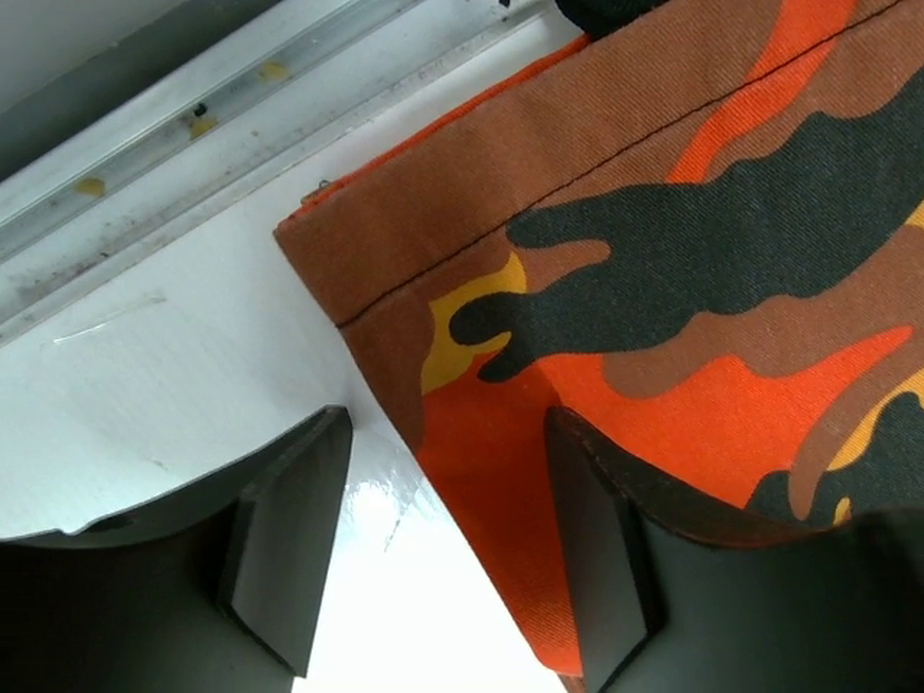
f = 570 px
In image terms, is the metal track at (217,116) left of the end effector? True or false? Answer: True
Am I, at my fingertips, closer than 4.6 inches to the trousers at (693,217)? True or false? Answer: True
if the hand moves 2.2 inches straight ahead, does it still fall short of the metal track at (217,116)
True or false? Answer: True
